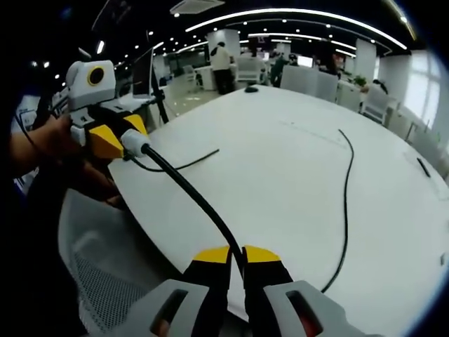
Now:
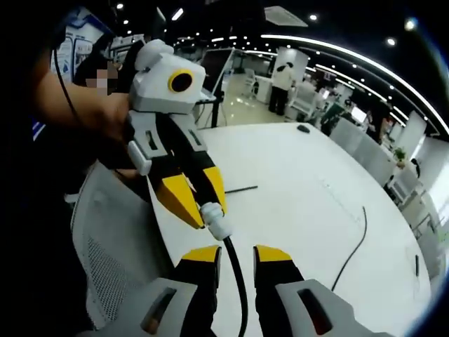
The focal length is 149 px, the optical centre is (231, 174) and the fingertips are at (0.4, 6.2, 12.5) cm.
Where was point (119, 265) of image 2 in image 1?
[111, 275]
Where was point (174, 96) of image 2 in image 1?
[95, 88]
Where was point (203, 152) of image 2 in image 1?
[123, 112]
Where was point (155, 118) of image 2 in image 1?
[87, 109]
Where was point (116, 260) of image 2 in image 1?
[108, 271]
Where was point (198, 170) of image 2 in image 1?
[120, 120]
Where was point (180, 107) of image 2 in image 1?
[103, 94]
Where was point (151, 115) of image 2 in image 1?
[84, 108]
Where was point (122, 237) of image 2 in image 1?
[108, 247]
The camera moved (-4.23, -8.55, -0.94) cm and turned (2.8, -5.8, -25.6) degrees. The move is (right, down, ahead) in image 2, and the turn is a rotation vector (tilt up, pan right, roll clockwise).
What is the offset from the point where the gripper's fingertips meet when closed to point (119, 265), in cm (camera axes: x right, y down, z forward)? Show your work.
Match in image 1: (111, 275)
Lens distortion: too large to triangulate
Estimated depth: about 16.6 cm
Right of the camera: about -19.3 cm
Down from the camera: about 15.7 cm
From the fingertips = (right, down, depth) - fingertips = (-19.3, 15.7, 16.6) - (0.4, 6.2, 12.5) = (-19.7, 9.5, 4.1) cm
Would closing now pinch that exact spot? no
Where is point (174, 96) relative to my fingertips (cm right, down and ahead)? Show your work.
Match in image 1: (95, 88)
Lens distortion: too large to triangulate
Estimated depth: about 13.6 cm
Right of the camera: about -6.1 cm
Down from the camera: about -8.4 cm
From the fingertips = (right, down, depth) - fingertips = (-6.1, -8.4, 13.6) - (0.4, 6.2, 12.5) = (-6.5, -14.6, 1.1) cm
Would closing now pinch that exact spot? no
